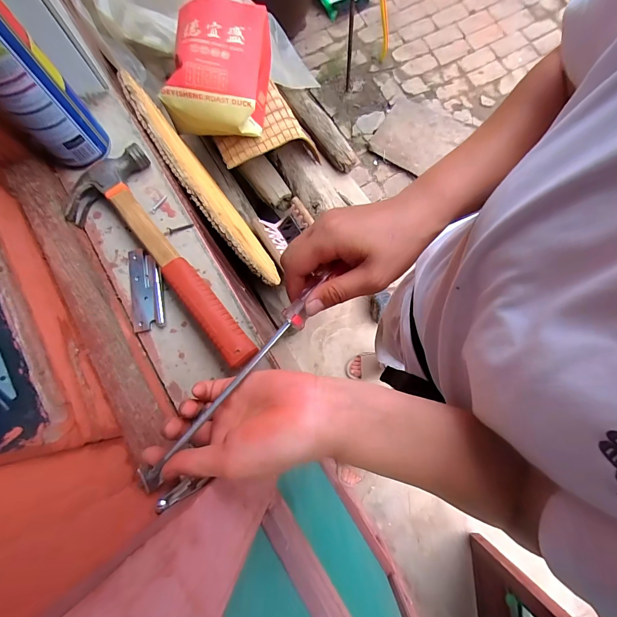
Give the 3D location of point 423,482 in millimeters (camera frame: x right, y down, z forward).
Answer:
(92, 139, 251)

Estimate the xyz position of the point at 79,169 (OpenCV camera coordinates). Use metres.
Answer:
(-0.284, -0.172, 0.428)

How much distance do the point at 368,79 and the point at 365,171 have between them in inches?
29.81

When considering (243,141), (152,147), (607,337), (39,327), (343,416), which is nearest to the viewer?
(607,337)

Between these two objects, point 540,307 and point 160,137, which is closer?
point 540,307

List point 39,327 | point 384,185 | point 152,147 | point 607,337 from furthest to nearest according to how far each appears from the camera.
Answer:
point 384,185
point 152,147
point 39,327
point 607,337

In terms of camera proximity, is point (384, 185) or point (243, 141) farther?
point (384, 185)

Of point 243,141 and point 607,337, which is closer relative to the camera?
point 607,337

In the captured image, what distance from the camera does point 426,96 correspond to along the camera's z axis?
7.023 feet

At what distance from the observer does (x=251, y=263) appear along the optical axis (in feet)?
2.391

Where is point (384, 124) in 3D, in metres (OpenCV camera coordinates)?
(0.476, -1.127, 2.059)

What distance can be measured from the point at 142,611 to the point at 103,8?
162.7 cm

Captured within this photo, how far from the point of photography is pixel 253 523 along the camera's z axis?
24.9cm

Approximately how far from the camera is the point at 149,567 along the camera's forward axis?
5.20 inches

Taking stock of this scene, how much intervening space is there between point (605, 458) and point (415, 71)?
2.753m

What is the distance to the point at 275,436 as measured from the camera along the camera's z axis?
204mm

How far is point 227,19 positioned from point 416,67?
5.975 feet

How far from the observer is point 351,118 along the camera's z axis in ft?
7.039

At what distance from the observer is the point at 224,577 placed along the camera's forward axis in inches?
6.80

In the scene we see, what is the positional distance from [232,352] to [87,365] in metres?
0.142

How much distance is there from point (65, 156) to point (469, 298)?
0.467 meters

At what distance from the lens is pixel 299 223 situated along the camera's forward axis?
116.7 centimetres

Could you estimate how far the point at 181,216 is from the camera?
403mm
